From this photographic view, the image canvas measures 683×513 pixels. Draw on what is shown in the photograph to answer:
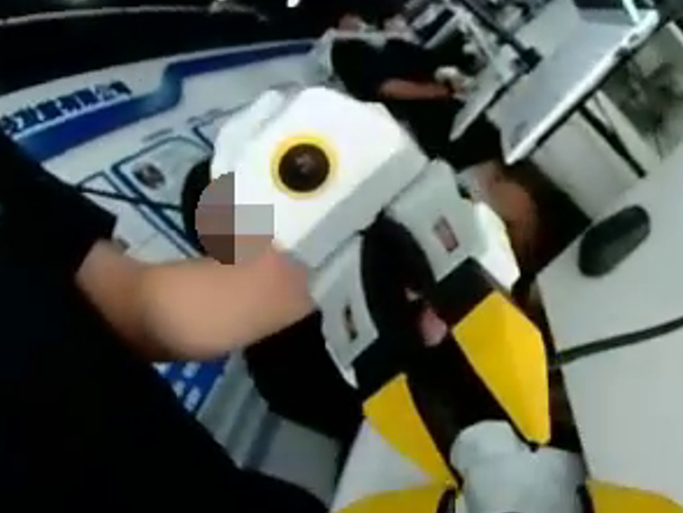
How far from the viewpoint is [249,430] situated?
1726 mm

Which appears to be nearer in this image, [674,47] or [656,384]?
[656,384]

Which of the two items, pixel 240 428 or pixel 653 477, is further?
pixel 240 428

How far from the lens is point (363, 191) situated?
202mm

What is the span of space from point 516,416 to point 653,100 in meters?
2.587

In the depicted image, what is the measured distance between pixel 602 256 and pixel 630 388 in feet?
0.572

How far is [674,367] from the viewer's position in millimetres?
306

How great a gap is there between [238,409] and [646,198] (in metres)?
1.613

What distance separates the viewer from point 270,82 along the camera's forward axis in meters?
3.426

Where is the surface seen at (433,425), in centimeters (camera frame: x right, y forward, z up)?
(2.6, 14.5, -5.3)

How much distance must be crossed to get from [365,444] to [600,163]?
1.645 meters

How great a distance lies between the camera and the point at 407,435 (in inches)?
5.93

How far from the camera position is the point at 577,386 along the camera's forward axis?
39.8cm

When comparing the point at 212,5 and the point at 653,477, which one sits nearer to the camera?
the point at 653,477

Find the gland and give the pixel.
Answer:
(519, 477)

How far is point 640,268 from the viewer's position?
1.390 ft

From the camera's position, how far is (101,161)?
1999mm

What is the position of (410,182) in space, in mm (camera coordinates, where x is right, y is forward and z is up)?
(29, 209, 32)
